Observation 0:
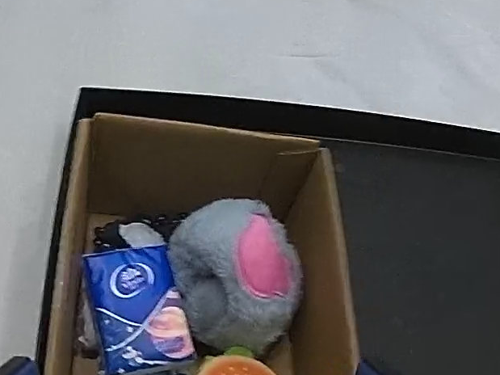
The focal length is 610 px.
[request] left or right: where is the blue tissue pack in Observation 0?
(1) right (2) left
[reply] 2
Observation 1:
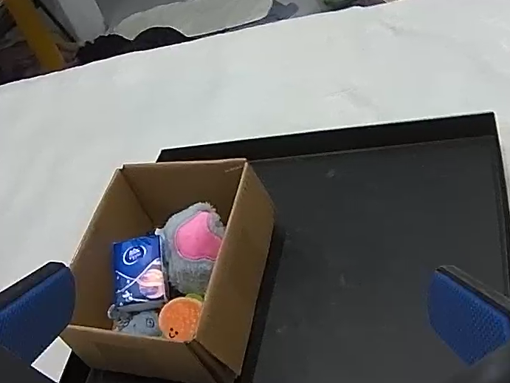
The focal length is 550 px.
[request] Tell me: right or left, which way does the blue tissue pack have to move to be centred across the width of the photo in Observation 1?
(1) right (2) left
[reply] 1
